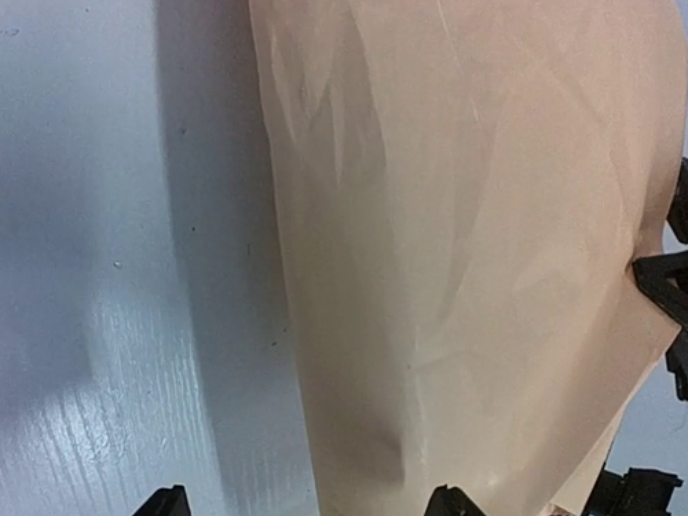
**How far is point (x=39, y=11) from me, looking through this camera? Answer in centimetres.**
About 8.6 centimetres.

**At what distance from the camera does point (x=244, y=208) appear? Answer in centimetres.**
About 13.9 centimetres.

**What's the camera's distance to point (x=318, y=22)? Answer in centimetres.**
About 10.3 centimetres.

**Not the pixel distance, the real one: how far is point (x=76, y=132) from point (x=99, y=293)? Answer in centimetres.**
About 4.2 centimetres.

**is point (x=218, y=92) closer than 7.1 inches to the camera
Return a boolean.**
True

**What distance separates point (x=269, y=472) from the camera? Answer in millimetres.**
About 163 millimetres.

